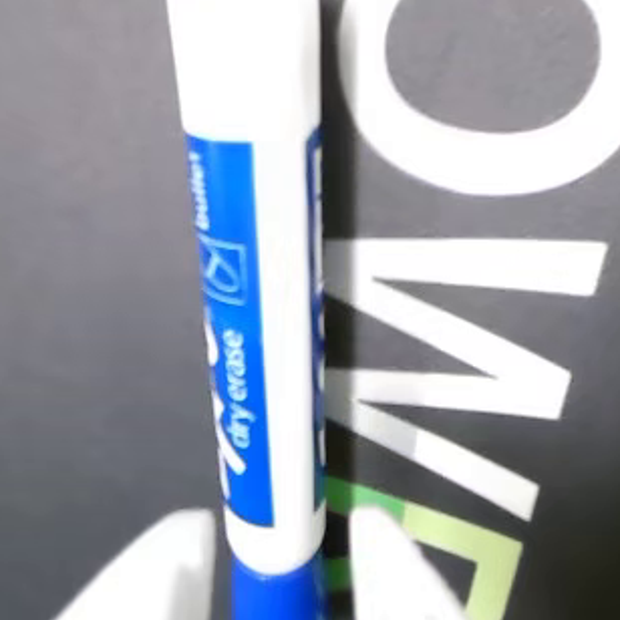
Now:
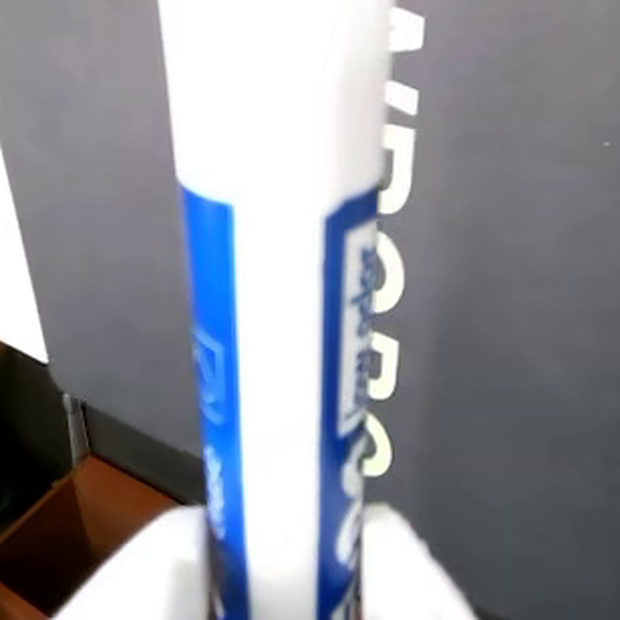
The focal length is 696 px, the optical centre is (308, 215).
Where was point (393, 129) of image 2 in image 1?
[490, 531]
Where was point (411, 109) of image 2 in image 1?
[534, 508]
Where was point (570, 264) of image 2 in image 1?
out of view
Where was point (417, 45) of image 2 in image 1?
[558, 409]
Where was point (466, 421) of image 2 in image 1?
out of view
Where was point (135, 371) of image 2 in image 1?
out of view
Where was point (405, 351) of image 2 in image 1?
out of view
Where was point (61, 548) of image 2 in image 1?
out of view
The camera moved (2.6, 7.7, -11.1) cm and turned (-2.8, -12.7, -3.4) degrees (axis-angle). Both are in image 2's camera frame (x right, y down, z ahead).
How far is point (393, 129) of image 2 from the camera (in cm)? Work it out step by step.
Same point in image 1: (490, 531)
Lens distortion: small
Without the rotation = (490, 531) rotated by (2.8, 12.7, 3.4) degrees = (641, 531)
Parallax in y = 531 − 129 = 402 px
Pixels from centre = 531 − 215 = 316 px
Depth = (focal length × move down − pixels from centre × move ahead) / parallax = (696 × 7.7 − 316 × (-11.1)) / 402 = (5359.2 − (-3507.6)) / 402 = 8866.8 / 402 = 22.1 cm
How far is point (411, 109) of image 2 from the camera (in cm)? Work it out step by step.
Same point in image 1: (534, 508)
Lens distortion: small
Without the rotation = (534, 508) rotated by (2.8, 12.7, 3.4) degrees = (695, 514)
Parallax in y = 514 − 109 = 405 px
Pixels from centre = 514 − 215 = 299 px
Depth = (focal length × move down − pixels from centre × move ahead) / parallax = (696 × 7.7 − 299 × (-11.1)) / 405 = (5359.2 − (-3318.9)) / 405 = 8678.1 / 405 = 21.4 cm
